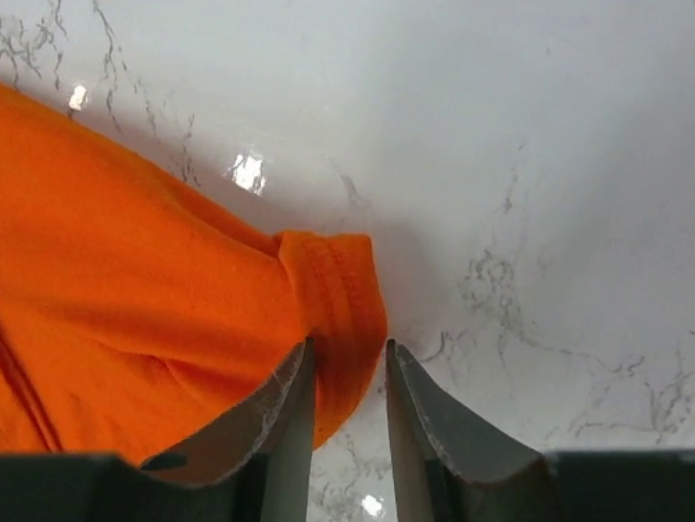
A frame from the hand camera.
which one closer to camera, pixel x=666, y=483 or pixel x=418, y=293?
pixel x=666, y=483

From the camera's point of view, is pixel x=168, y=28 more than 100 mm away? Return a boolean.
true

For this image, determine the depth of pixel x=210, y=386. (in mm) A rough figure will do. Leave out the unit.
182

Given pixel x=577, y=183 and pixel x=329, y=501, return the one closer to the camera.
pixel x=577, y=183

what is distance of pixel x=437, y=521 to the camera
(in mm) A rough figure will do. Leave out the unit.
59

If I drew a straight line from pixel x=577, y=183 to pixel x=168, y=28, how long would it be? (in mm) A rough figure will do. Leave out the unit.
140

